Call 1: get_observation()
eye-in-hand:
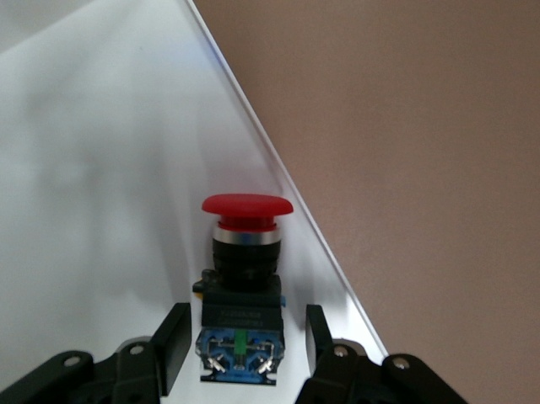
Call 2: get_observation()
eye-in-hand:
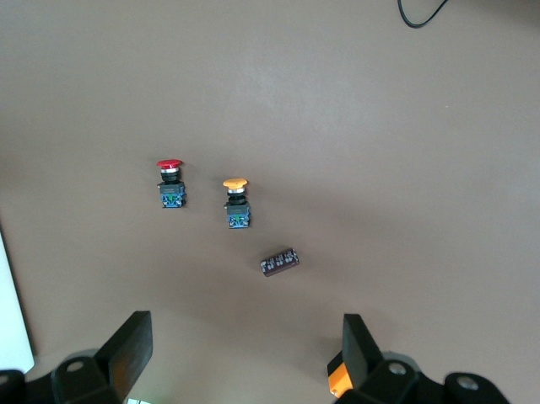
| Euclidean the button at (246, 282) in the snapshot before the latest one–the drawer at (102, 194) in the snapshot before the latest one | 3.6 inches |
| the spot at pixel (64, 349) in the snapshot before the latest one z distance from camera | 6.8 inches |
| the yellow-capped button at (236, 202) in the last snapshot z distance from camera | 21.1 inches |
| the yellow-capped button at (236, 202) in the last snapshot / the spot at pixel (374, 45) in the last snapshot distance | 12.8 inches |
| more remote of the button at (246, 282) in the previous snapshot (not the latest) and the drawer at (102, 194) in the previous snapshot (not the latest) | The drawer |
